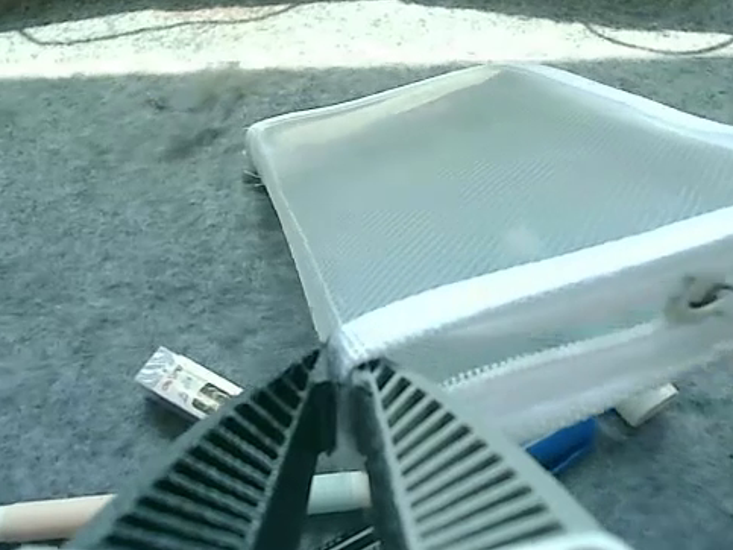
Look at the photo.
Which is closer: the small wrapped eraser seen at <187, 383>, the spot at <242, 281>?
The small wrapped eraser seen at <187, 383>.
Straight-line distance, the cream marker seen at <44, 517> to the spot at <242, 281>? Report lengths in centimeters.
About 11.2 cm.
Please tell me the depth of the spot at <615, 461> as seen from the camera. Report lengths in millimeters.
About 243 mm.
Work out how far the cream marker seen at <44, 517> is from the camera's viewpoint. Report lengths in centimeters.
About 23.0 cm.
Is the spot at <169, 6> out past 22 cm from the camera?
Yes.
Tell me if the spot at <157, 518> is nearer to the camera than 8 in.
Yes.
